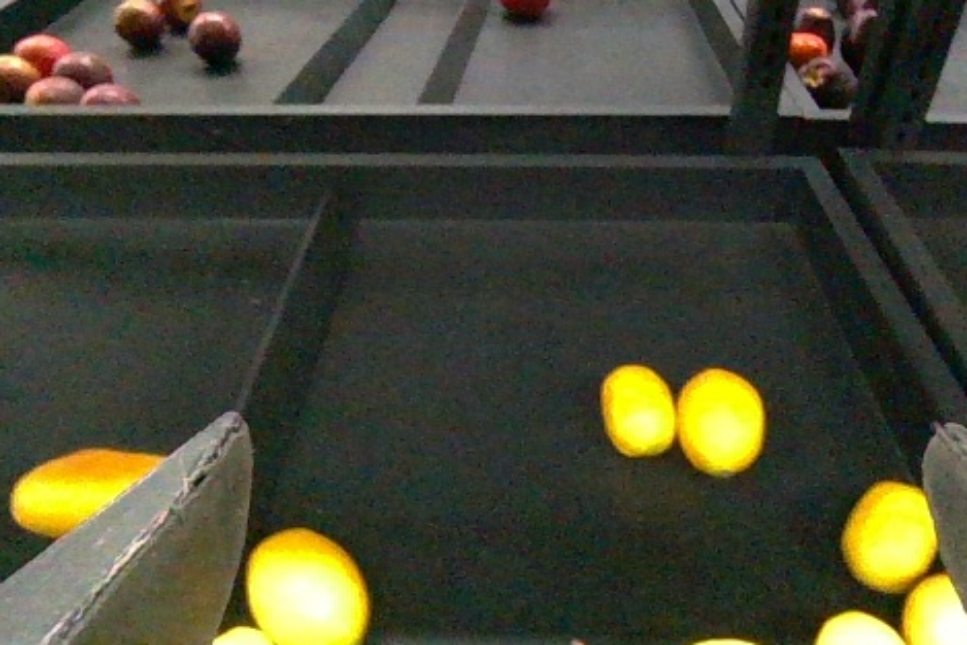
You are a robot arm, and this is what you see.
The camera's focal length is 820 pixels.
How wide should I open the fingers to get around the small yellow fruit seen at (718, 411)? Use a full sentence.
The width of the small yellow fruit seen at (718, 411) is 6.3cm.

